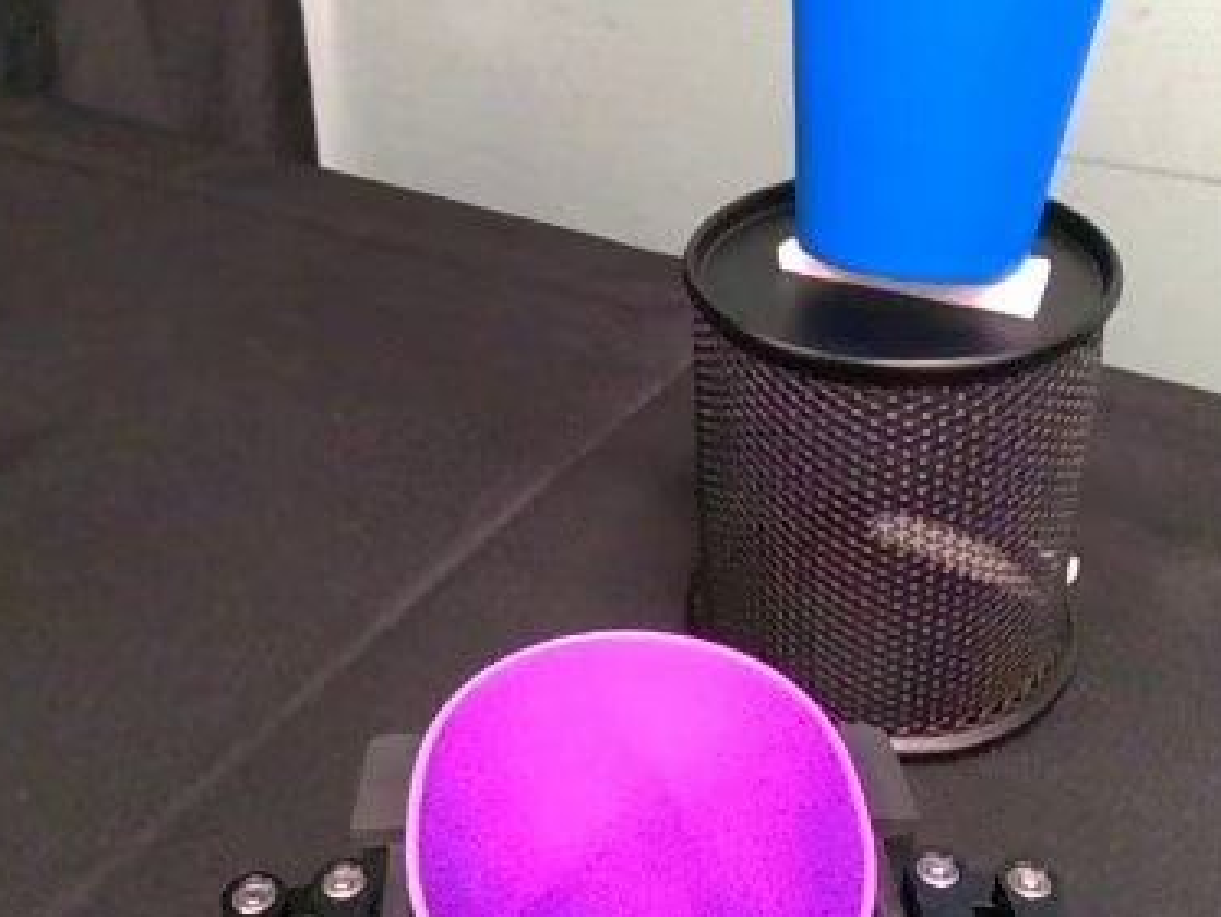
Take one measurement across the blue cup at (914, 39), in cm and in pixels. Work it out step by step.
Real size ≈ 4.9 cm
Edges: (797, 39), (1088, 39)
Apparent size = 1088 − 797 = 291 px
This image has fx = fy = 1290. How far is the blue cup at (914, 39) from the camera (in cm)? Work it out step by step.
Distance = focal length × real size / apparent size = 1290 × 4.9 / 291 = 21.7 cm
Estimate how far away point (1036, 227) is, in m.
0.240
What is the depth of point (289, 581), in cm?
33.5
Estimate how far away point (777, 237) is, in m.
0.271
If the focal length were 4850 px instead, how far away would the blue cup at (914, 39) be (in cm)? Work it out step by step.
Distance = focal length × real size / apparent size = 4850 × 4.9 / 291 = 81.7 cm
